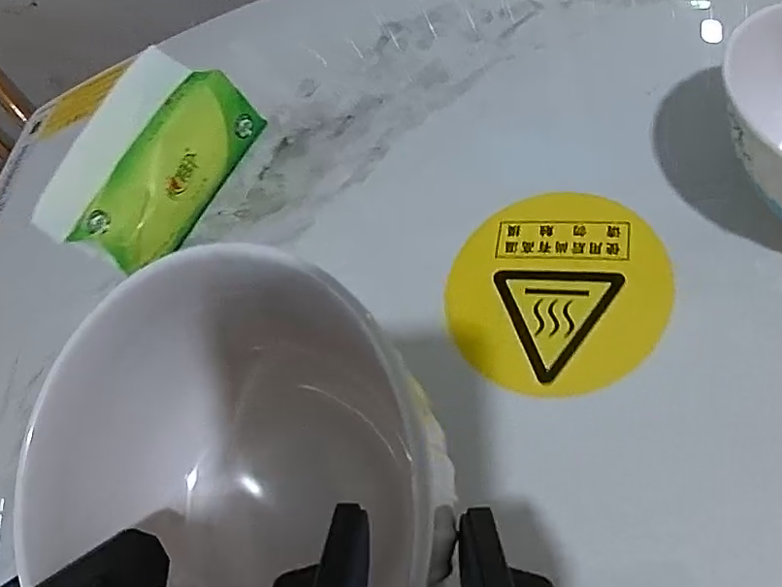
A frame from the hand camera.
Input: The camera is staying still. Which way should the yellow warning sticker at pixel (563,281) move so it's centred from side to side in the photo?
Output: Left
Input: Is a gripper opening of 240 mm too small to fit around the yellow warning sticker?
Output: Nope
